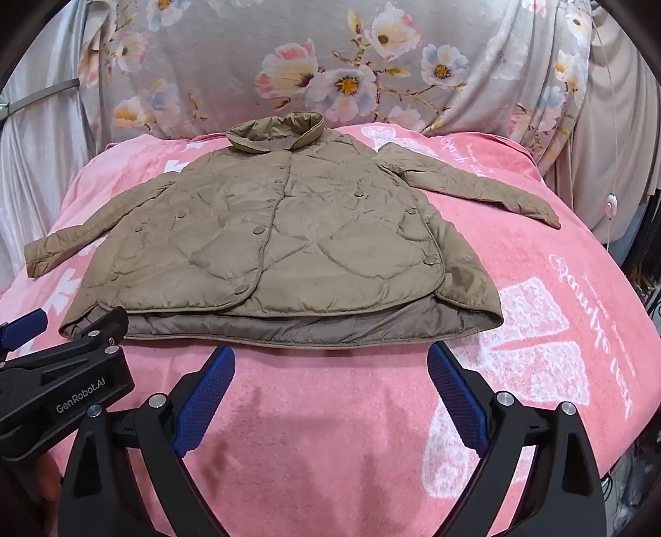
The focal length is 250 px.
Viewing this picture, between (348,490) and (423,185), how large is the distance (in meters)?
0.463

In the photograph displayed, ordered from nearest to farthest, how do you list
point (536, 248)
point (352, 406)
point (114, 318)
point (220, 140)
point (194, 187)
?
point (114, 318)
point (352, 406)
point (536, 248)
point (194, 187)
point (220, 140)

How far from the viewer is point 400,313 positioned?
8.17 inches

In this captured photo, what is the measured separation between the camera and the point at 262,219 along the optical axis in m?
0.287

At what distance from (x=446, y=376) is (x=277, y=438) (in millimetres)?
133

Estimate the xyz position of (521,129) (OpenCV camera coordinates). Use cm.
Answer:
(67.3, -52.7, 60.4)

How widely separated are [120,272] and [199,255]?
0.136 metres

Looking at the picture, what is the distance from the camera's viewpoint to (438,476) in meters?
0.130

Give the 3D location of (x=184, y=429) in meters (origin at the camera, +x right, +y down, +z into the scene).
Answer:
(-0.047, 0.048, 0.061)

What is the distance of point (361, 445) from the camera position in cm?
15.3

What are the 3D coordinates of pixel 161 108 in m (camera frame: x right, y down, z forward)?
(-0.562, -0.560, 0.563)

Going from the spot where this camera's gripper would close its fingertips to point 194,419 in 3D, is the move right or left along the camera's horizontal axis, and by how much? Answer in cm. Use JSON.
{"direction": "left", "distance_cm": 4.9}

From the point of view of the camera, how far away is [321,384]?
0.189 m

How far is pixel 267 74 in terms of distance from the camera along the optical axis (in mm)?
528

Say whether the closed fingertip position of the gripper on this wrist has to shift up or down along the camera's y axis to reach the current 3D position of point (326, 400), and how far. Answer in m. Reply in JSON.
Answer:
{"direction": "down", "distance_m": 0.057}

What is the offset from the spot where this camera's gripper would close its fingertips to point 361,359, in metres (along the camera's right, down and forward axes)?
(0.023, 0.031, 0.075)

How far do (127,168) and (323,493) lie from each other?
0.831 m

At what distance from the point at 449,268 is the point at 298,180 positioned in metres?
0.272

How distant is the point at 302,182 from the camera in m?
0.384

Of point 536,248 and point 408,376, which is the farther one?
point 536,248

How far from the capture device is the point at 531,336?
21.2 cm

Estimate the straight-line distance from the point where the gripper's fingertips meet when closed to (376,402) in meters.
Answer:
0.083

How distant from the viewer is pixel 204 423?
2.98 inches

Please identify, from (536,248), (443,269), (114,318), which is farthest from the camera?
(536,248)

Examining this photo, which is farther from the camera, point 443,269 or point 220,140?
point 220,140

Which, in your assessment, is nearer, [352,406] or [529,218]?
[352,406]

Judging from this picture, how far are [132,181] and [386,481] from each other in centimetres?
81.6
